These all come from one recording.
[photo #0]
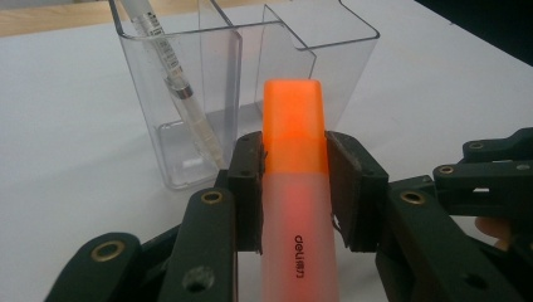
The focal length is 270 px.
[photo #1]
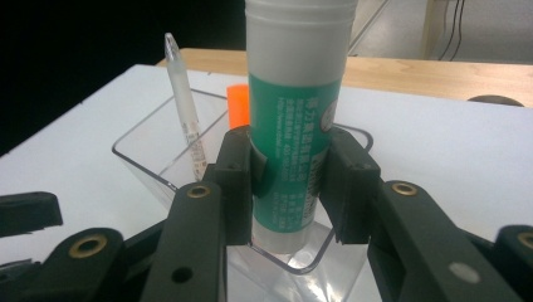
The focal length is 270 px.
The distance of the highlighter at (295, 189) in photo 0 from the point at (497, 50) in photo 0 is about 42.5 centimetres.
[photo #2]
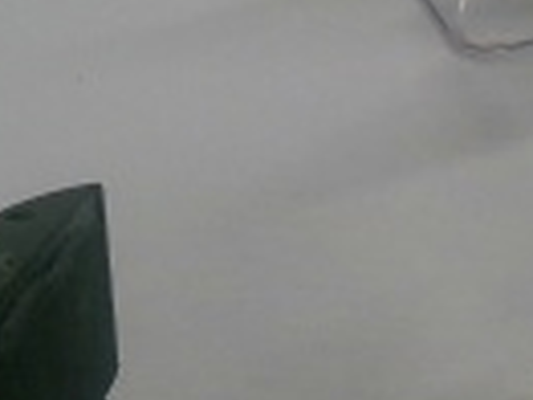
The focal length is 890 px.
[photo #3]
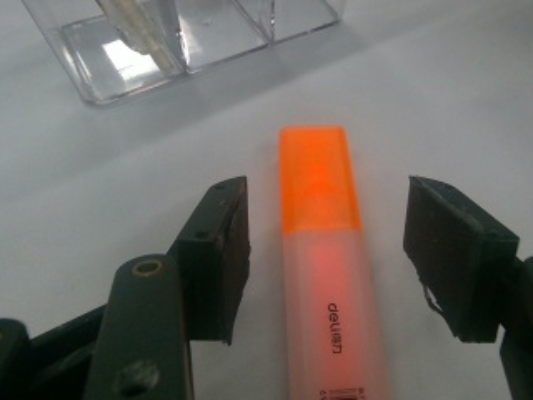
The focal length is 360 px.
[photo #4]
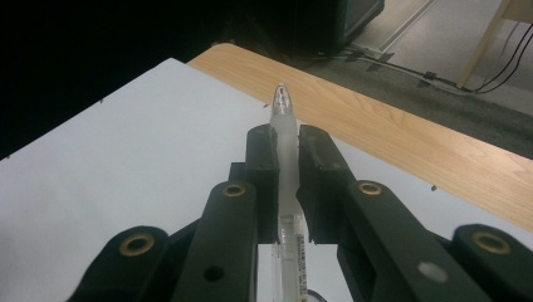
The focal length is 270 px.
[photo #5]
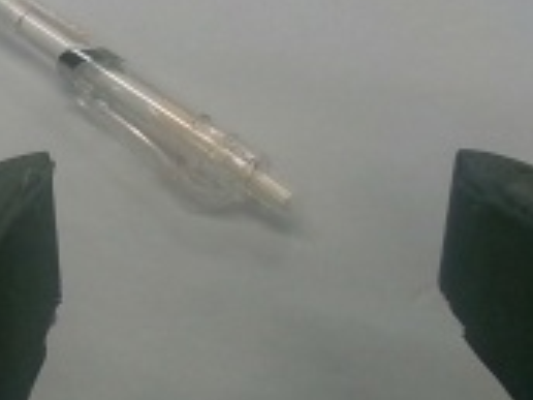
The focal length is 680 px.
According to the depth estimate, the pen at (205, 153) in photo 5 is 15.3 centimetres from the camera.
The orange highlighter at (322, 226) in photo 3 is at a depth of 10.6 centimetres.
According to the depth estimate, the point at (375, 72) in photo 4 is 149.1 centimetres from the camera.
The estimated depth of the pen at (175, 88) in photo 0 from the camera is 11.2 centimetres.
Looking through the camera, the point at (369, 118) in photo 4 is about 33.8 centimetres away.
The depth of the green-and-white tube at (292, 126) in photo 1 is 8.0 centimetres.
